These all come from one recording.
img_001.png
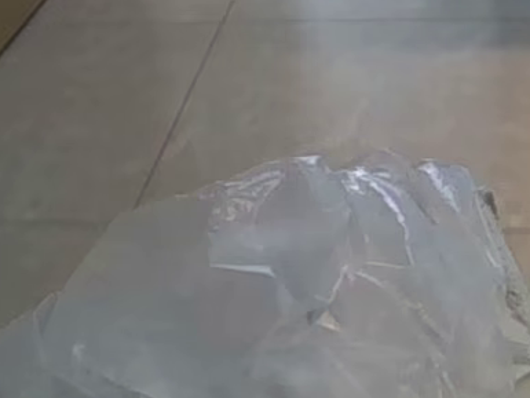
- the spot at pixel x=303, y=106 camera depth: 1.5 metres
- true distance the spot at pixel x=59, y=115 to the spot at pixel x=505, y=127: 0.7 metres
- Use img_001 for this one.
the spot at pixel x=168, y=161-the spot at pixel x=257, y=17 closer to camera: the spot at pixel x=168, y=161
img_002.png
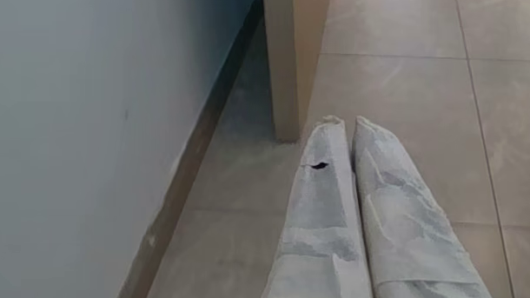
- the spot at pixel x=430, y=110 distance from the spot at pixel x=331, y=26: 0.5 metres
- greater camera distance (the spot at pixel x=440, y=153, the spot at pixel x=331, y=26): the spot at pixel x=331, y=26
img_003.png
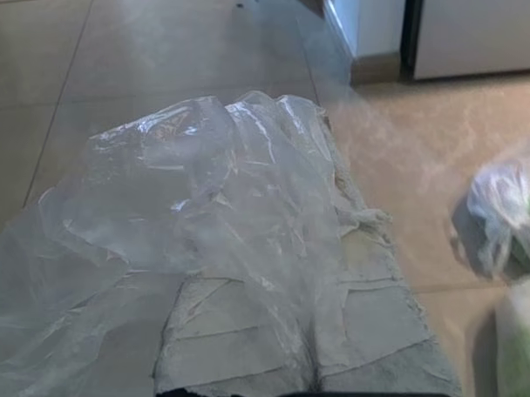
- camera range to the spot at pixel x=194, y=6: 1.6 metres
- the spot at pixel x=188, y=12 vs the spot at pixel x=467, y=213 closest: the spot at pixel x=467, y=213
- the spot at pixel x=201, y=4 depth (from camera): 1.6 metres
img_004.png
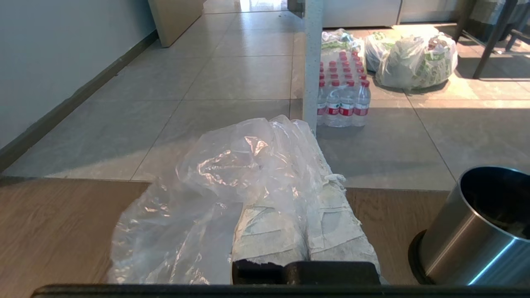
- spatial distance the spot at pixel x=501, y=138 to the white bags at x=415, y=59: 0.5 metres
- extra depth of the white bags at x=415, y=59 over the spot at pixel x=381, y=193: 0.4 metres
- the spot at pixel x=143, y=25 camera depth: 2.2 metres
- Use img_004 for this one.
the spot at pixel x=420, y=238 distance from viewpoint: 0.8 metres
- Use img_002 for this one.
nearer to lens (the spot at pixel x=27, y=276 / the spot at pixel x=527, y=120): the spot at pixel x=27, y=276
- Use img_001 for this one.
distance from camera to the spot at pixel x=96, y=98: 1.6 metres
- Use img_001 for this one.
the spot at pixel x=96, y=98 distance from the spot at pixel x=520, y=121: 0.7 metres
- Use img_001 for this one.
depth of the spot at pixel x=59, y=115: 1.5 metres
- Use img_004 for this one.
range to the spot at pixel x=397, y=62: 1.4 metres
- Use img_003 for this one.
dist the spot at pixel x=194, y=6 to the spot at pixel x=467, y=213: 1.0 metres
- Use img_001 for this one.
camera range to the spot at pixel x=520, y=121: 1.4 metres
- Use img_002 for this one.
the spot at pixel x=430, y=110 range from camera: 1.3 metres
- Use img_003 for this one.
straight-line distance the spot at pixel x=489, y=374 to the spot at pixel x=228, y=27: 1.1 metres
